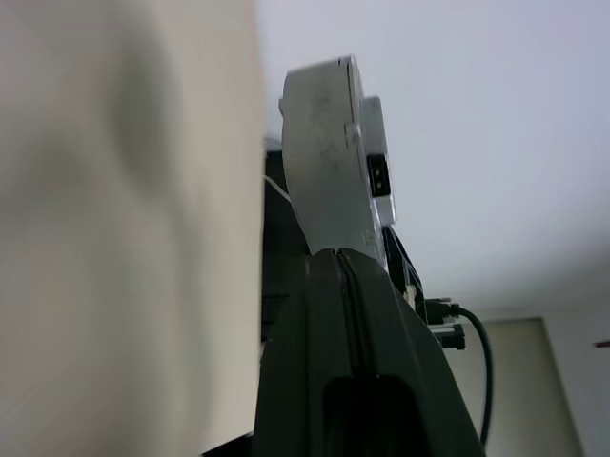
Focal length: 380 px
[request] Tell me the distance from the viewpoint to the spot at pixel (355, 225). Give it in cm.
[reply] ~11.7 centimeters
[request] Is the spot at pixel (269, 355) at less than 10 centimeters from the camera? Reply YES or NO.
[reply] YES
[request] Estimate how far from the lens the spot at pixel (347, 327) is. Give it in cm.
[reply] ~6.5 centimeters
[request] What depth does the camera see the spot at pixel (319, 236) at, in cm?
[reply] ~12.1 centimeters
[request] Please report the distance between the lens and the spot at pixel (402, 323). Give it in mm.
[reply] ~65 millimeters
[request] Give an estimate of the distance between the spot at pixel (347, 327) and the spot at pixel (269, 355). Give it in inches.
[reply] ~0.6 inches
